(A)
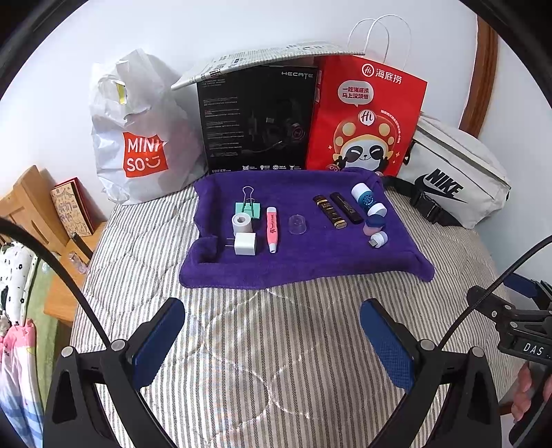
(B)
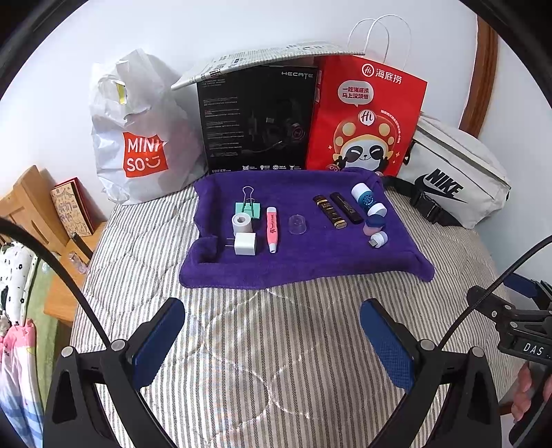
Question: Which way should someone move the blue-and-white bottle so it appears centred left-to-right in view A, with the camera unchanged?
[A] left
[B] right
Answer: [A] left

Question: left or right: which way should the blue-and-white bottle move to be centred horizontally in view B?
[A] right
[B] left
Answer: [B] left

